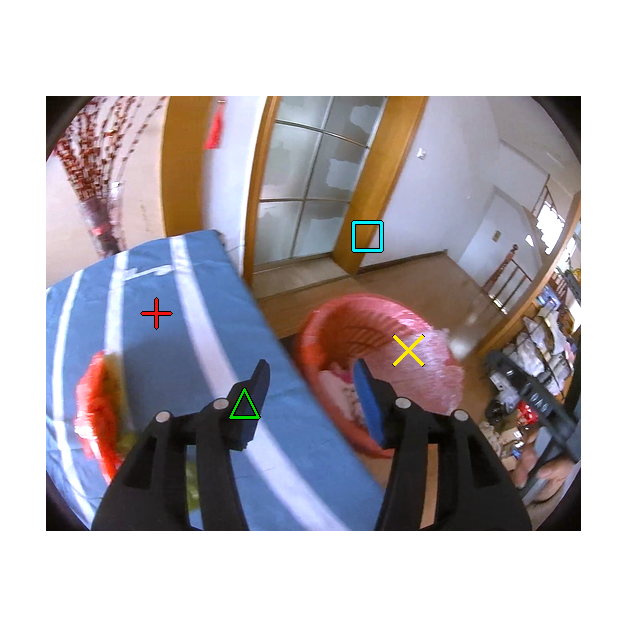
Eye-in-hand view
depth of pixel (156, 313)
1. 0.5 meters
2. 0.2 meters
2
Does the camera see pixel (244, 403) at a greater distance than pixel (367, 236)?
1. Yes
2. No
2
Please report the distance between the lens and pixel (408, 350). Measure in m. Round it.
0.4 meters
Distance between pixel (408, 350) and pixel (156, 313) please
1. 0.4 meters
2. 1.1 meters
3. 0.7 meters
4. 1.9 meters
1
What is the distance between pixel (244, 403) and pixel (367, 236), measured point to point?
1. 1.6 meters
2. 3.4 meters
1
